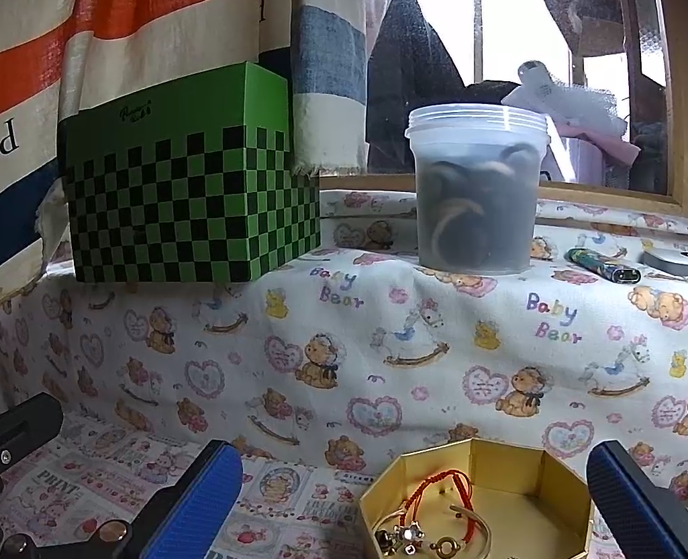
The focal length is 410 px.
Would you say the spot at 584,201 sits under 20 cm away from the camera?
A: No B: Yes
A

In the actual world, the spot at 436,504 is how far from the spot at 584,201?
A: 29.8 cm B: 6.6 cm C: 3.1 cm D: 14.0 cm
A

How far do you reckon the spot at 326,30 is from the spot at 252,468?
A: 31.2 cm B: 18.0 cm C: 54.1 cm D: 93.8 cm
A

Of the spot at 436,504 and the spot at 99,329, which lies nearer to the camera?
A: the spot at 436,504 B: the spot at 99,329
A

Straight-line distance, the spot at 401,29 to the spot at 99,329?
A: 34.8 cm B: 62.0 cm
B

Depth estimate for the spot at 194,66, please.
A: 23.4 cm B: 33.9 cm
B

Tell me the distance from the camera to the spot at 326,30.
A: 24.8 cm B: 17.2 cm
A

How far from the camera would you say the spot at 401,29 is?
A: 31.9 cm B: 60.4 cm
B

